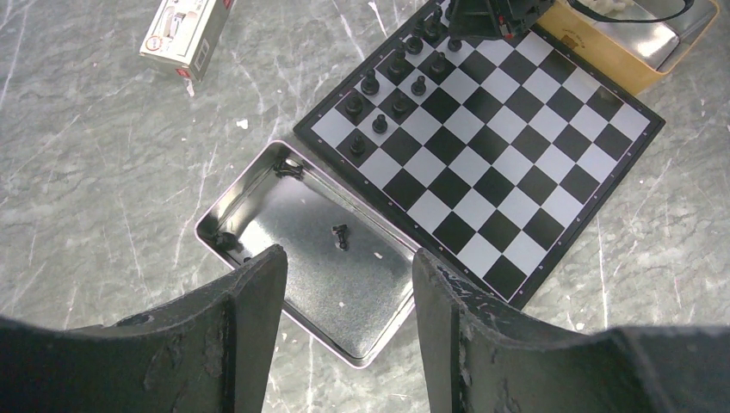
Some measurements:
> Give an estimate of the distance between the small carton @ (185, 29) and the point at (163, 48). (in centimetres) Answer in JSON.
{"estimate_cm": 3.0}
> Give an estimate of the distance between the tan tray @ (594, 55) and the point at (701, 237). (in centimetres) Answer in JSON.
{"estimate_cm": 22.2}
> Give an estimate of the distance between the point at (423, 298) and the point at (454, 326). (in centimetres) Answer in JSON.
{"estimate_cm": 4.0}
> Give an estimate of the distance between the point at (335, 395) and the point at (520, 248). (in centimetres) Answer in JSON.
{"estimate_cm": 22.3}
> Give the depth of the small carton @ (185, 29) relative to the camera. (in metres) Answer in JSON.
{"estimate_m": 0.379}
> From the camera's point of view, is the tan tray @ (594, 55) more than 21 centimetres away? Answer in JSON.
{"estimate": true}
